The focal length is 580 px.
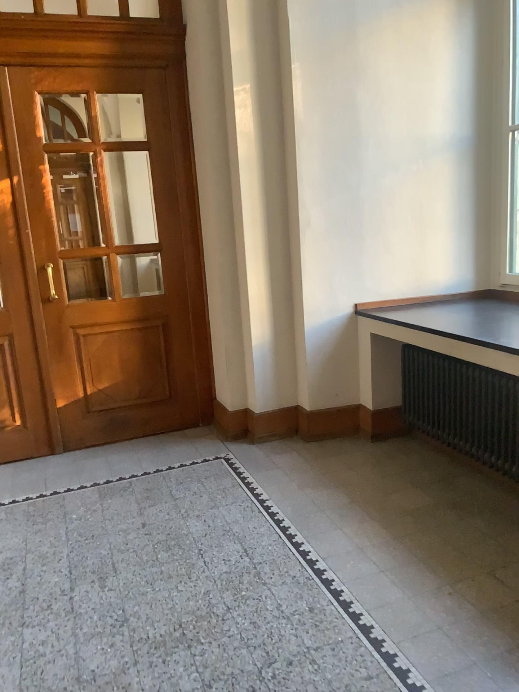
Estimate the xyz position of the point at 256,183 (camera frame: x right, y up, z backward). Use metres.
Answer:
(-0.01, 1.03, -3.86)

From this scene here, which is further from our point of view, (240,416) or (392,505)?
(240,416)

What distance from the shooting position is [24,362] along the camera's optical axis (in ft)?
13.1

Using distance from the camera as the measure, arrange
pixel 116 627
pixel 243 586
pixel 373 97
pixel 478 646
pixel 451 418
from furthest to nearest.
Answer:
pixel 373 97 > pixel 451 418 > pixel 243 586 > pixel 116 627 > pixel 478 646

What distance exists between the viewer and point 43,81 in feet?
12.2

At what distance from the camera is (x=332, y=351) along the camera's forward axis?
13.3ft

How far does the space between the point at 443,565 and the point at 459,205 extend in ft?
8.19

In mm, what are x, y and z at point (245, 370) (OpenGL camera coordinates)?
(-88, -227, -4098)

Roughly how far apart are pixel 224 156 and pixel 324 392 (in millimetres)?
1759

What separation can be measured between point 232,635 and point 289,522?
859 millimetres

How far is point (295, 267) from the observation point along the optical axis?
388cm

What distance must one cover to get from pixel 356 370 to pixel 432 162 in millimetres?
1514

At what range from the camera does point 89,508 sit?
10.8ft

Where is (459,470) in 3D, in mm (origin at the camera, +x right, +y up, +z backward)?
(1193, -782, -3420)

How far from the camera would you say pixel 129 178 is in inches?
159

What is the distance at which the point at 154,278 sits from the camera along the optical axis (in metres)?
4.25

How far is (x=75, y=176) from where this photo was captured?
3912mm

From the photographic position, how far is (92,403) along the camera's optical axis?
13.9ft

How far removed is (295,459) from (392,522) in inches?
38.1

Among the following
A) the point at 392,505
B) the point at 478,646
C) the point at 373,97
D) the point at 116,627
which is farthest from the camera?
the point at 373,97

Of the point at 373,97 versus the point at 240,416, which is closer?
the point at 373,97

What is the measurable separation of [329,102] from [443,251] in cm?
129

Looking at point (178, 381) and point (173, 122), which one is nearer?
point (173, 122)
